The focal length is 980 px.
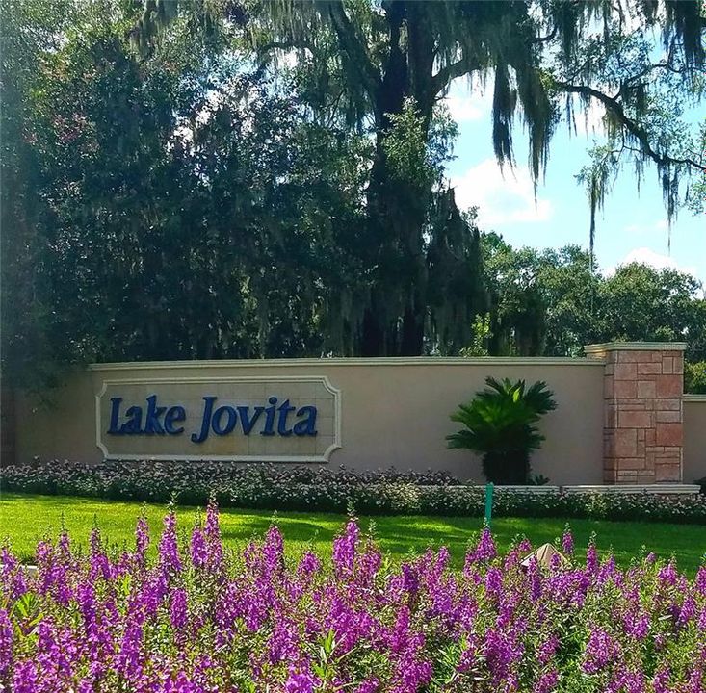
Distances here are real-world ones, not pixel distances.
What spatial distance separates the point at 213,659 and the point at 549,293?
120 feet

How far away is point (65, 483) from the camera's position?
15227mm

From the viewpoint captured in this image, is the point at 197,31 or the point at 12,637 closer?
the point at 12,637

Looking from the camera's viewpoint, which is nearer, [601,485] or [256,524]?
[256,524]

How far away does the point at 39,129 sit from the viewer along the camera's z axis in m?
18.2

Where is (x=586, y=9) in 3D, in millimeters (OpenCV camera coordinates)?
(4482, -6491, 18797)

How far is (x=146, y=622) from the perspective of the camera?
4.61 m

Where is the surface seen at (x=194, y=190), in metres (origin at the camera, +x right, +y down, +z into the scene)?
(-3.02, -2.98, 18.59)

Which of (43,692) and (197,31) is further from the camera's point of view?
(197,31)

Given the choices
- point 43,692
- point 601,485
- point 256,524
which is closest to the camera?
point 43,692

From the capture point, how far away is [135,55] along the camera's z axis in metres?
19.4

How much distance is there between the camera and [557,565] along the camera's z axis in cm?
627

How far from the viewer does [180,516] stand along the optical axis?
1195 cm

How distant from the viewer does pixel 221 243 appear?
18.8m

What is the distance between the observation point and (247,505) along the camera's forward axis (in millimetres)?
13625

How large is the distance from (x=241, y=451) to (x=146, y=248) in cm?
501

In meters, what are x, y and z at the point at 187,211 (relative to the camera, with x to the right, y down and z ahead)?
(-3.11, -2.54, 18.36)

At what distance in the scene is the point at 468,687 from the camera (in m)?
4.25

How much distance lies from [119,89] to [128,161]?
4.62 feet

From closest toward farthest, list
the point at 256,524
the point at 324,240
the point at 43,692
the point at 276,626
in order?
the point at 43,692
the point at 276,626
the point at 256,524
the point at 324,240

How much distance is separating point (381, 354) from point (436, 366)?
3.25 metres

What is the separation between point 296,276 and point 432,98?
4647 mm

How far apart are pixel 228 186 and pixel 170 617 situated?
14674mm
